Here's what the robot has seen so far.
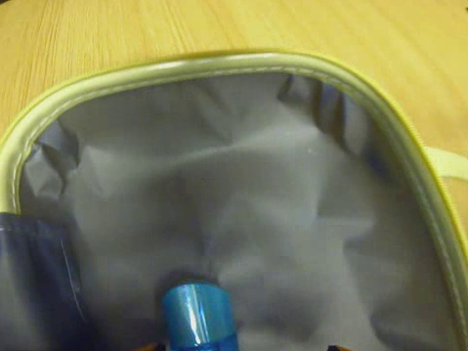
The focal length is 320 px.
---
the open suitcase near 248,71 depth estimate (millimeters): 173
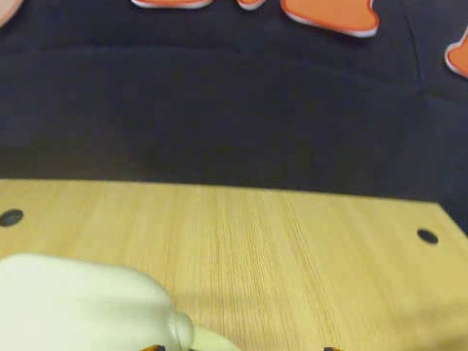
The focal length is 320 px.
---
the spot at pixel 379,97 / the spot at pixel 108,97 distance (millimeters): 501
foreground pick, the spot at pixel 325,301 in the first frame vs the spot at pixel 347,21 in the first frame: spot at pixel 325,301 in the first frame
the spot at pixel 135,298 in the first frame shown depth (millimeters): 171
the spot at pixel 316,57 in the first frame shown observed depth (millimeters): 165
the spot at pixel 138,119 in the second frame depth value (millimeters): 541
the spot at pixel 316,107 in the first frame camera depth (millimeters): 199
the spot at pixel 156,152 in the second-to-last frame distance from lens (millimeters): 205
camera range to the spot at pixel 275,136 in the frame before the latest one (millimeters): 221
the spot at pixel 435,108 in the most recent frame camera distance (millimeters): 576
